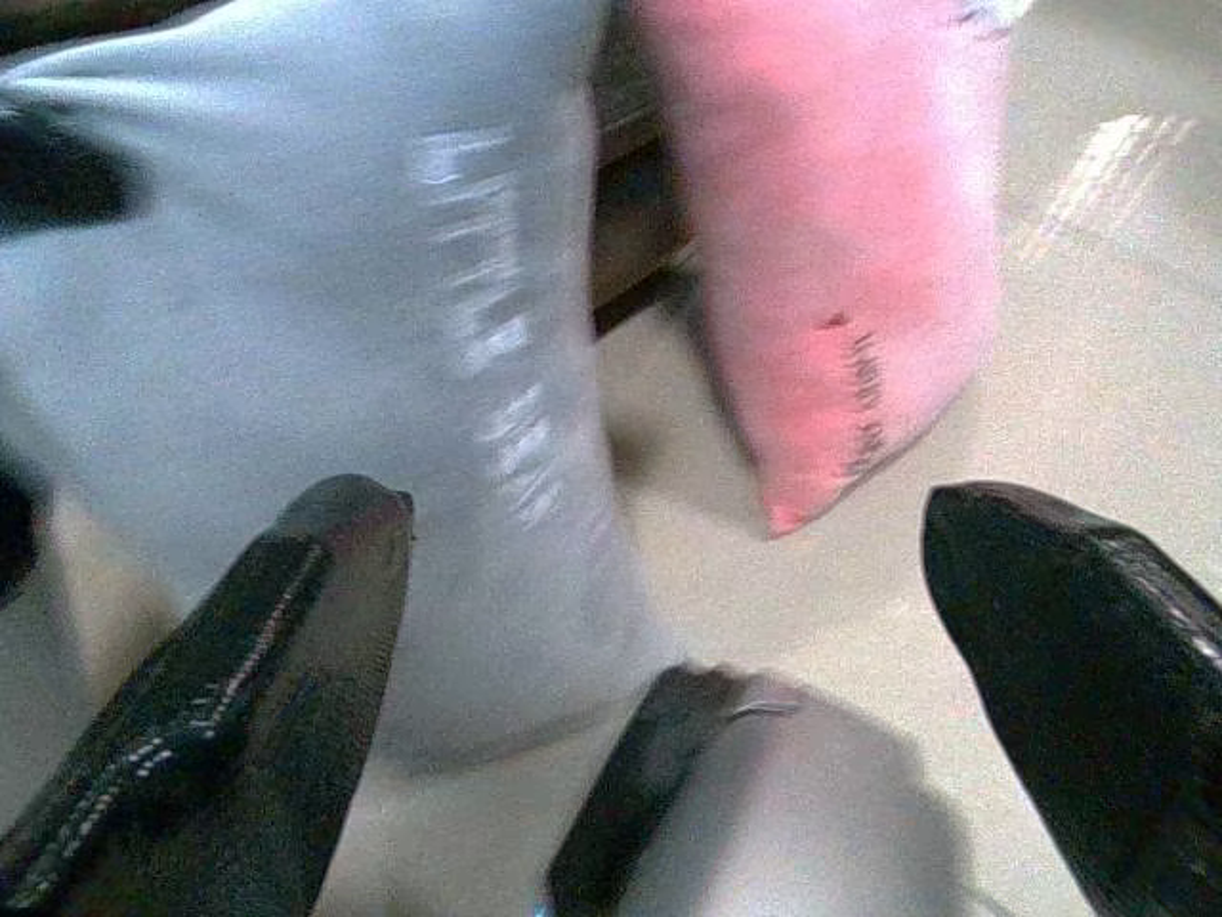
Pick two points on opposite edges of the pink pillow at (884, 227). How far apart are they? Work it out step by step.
Actual span ≈ 18.6 cm
Endpoints: (705, 268), (994, 203)
Apparent span = √((994 - 705)² + (268 - 203)²) = 296 px
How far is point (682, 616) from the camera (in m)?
0.550
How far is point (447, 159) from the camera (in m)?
0.219
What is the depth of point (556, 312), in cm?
26.7
